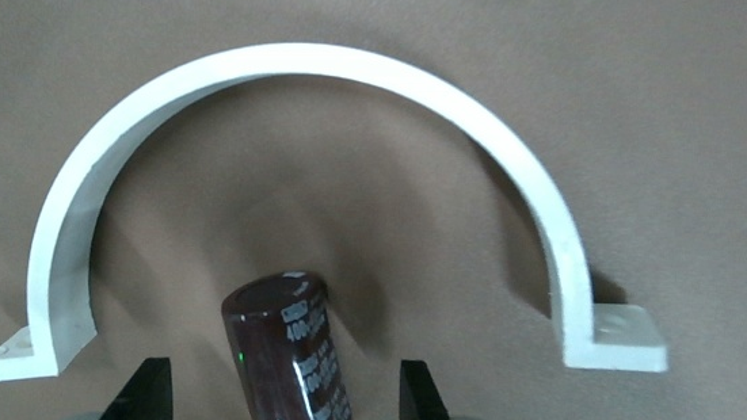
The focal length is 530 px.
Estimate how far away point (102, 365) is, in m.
0.184
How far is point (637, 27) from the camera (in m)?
0.138
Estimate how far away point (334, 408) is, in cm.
15.4
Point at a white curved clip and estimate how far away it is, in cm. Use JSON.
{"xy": [603, 336], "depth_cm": 14.0}
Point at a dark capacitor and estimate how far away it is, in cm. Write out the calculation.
Location: (275, 317)
Edge pixels: (245, 398), (339, 374)
Apparent size = √((339 - 245)² + (398 - 374)²) = 97 px
Real size ≈ 2.8 cm
Distance = focal length · real size / apparent size = 530 · 2.8 / 97 = 15.3 cm
